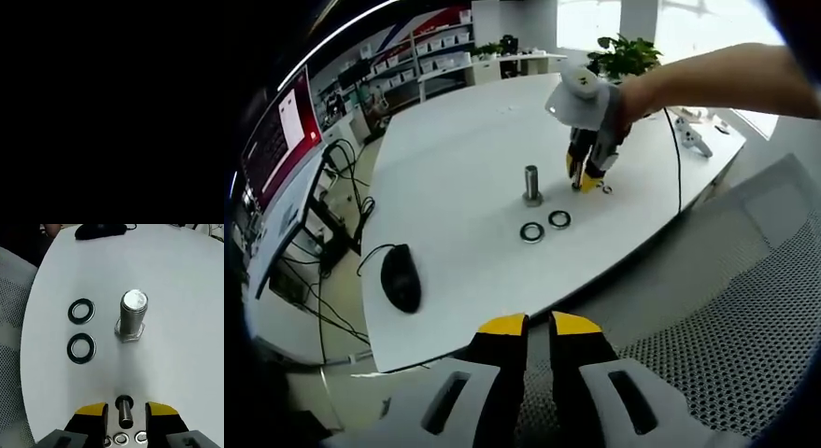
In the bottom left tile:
Width-wise, the threaded stud @ (132, 314) comes in at 17 mm.
